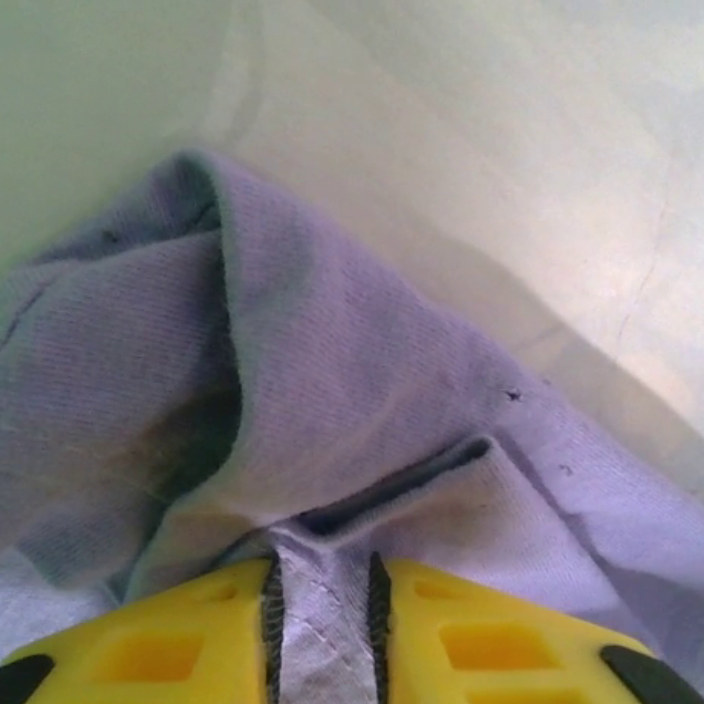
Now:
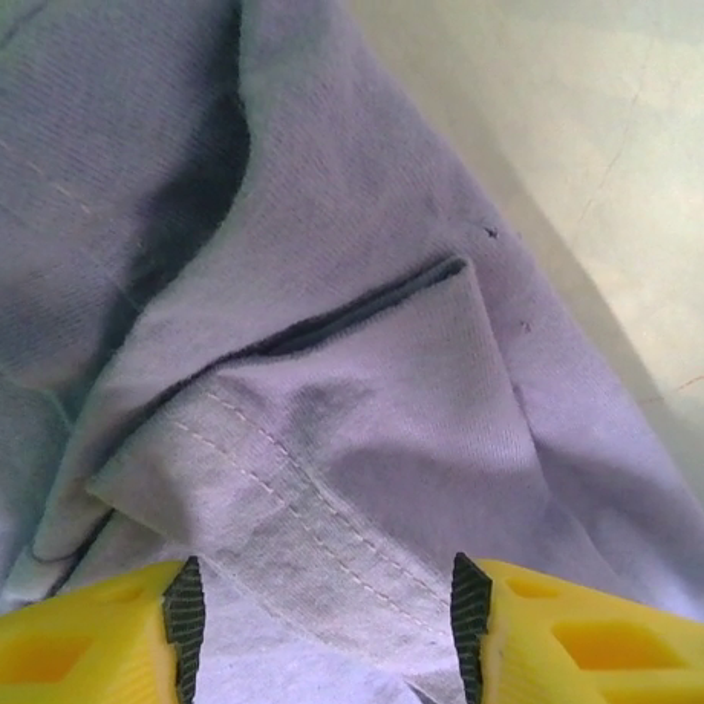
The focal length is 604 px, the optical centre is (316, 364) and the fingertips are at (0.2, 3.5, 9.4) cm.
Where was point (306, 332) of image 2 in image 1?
[332, 519]
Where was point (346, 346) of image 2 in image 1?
[375, 526]
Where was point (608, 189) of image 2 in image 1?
[645, 303]
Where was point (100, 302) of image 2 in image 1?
[131, 505]
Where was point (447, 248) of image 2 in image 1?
[467, 422]
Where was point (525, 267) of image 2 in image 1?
[556, 417]
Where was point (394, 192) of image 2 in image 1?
[401, 386]
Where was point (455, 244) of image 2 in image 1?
[474, 416]
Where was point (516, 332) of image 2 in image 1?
[557, 476]
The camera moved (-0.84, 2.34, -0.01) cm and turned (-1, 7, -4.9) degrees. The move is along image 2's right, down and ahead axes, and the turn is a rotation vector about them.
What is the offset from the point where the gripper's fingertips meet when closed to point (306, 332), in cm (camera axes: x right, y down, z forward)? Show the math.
Match in image 1: (332, 519)
Lens distortion: small
Without the rotation = (332, 519) rotated by (1, -7, 4.9) degrees = (245, 506)
Shift in y = 506 − 332 = 174 px
Pixels from centre = 506 − 364 = 142 px
Depth = (focal length × move down − pixels from centre × move ahead) ÷ shift = (604 × 2.34 − 142 × (-0.01)) ÷ 174 = (1413.36 − (-1.42)) ÷ 174 = 1414.78 ÷ 174 = 8.1 cm
Right of the camera = (x − centre x) × depth ÷ focal length = (306 − 316) × 8.1 ÷ 604 = -0.1 cm
Down from the camera = (y − centre y) × depth ÷ focal length = (332 − 364) × 8.1 ÷ 604 = -0.4 cm
From the fingertips = (right, down, depth) − fingertips = (-0.1, -0.4, 8.1) − (0.2, 3.5, 9.4) = (-0.3, -3.9, -1.3) cm
Between the fingers? no
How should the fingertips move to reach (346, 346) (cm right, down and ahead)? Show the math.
Match in image 1: (375, 526)
Lens distortion: small
Without the rotation = (375, 526) rotated by (1, -7, 4.9) degrees = (288, 516)
Shift in y = 516 − 346 = 170 px
Pixels from centre = 516 − 364 = 152 px
Depth = (focal length × move down − pixels from centre × move ahead) ÷ shift = (604 × 2.34 − 152 × (-0.01)) ÷ 170 = (1413.36 − (-1.52)) ÷ 170 = 1414.88 ÷ 170 = 8.3 cm
Right of the camera = (x − centre x) × depth ÷ focal length = (346 − 316) × 8.3 ÷ 604 = 0.4 cm
Down from the camera = (y − centre y) × depth ÷ focal length = (346 − 364) × 8.3 ÷ 604 = -0.2 cm
From the fingertips = (right, down, depth) − fingertips = (0.4, -0.2, 8.3) − (0.2, 3.5, 9.4) = (0.2, -3.7, -1.1) cm
Between the fingers? no
